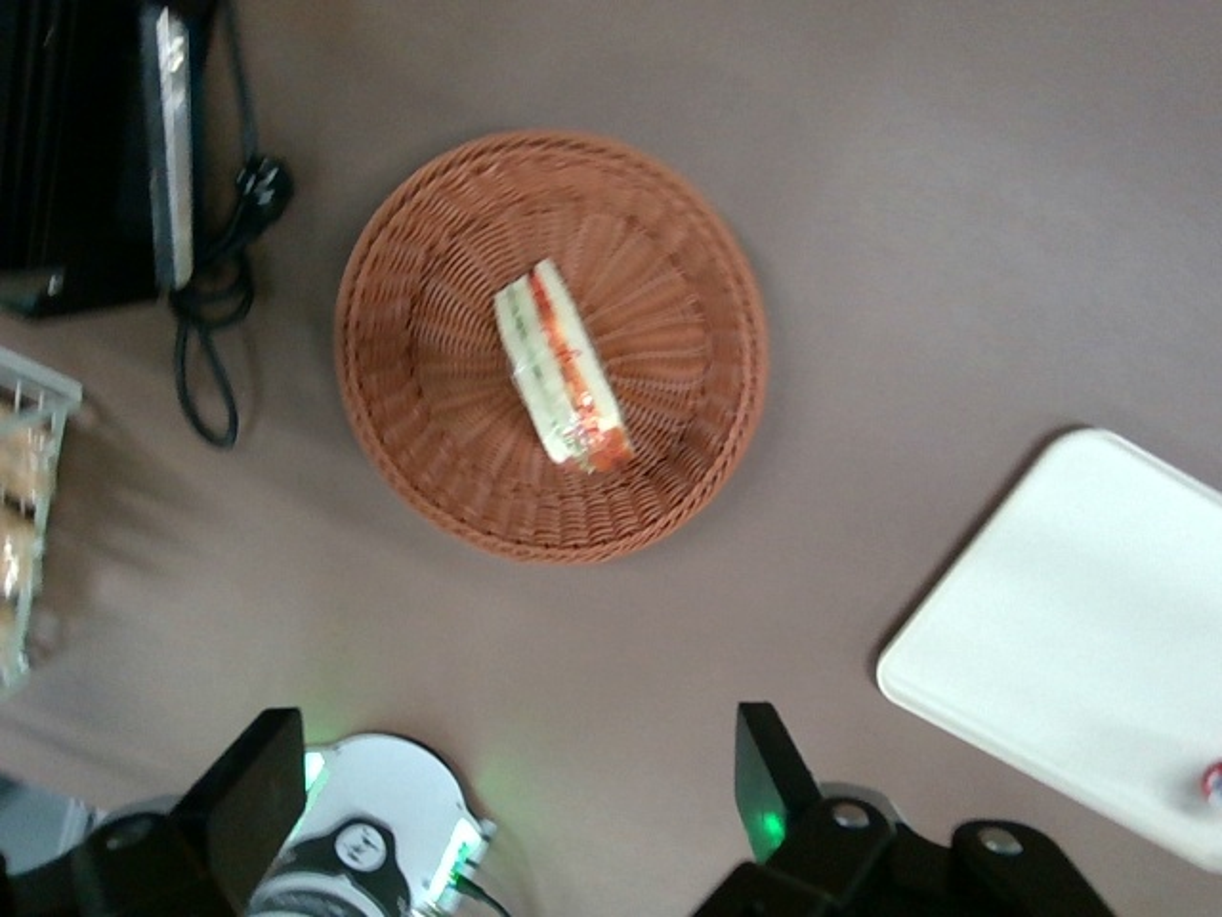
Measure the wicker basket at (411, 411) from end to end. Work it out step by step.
True size ~ 29.0 cm
Edge pixels: (336, 337), (765, 358)
Size in the image = sqrt((765 - 336)**2 + (358 - 337)**2) = 430 px
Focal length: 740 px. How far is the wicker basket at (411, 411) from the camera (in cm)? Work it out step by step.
Depth = focal length * true size / size in the image = 740 * 29.0 / 430 = 49.9 cm
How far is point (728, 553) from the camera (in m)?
0.593
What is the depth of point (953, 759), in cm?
63.6
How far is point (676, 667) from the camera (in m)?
0.636
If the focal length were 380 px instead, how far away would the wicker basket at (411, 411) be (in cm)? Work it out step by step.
Depth = focal length * true size / size in the image = 380 * 29.0 / 430 = 25.6 cm
